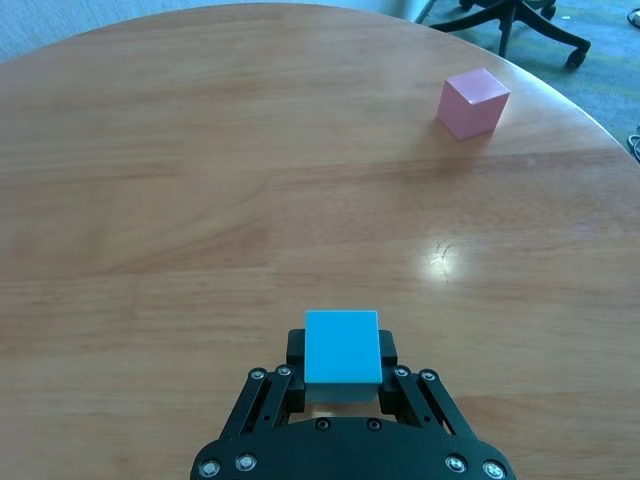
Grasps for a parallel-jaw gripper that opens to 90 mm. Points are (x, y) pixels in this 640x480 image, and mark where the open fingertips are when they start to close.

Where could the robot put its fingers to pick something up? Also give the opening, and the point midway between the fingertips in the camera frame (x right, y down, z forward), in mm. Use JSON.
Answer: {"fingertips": [[420, 126], [513, 100]], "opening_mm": 73, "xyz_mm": [107, -92, 274]}

